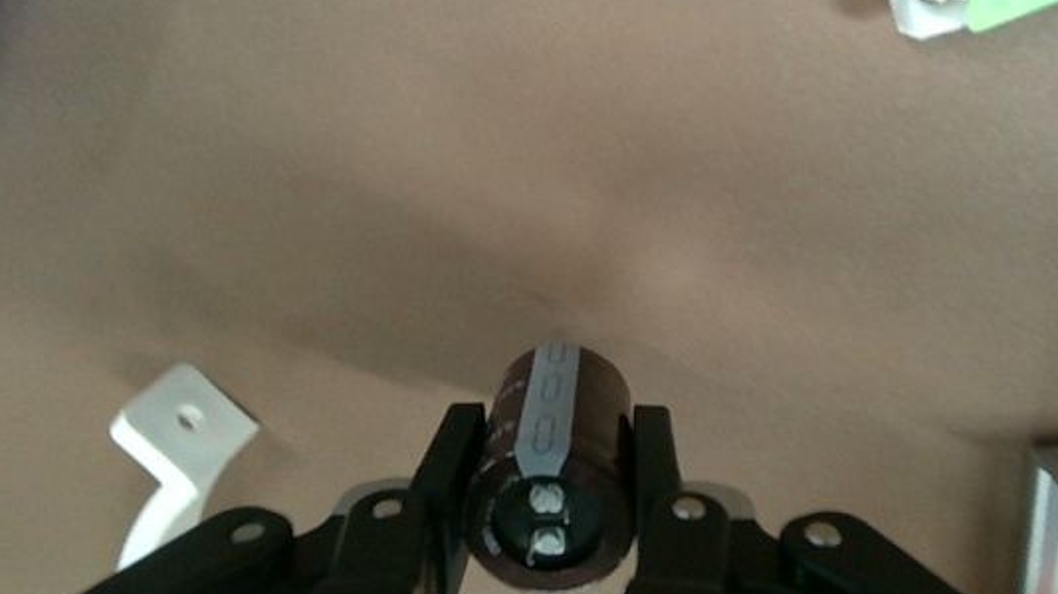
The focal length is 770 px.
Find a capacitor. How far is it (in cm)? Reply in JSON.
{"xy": [551, 488], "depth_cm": 13.0}
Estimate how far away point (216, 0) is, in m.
0.16
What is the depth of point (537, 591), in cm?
13.4
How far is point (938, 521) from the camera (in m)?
0.20
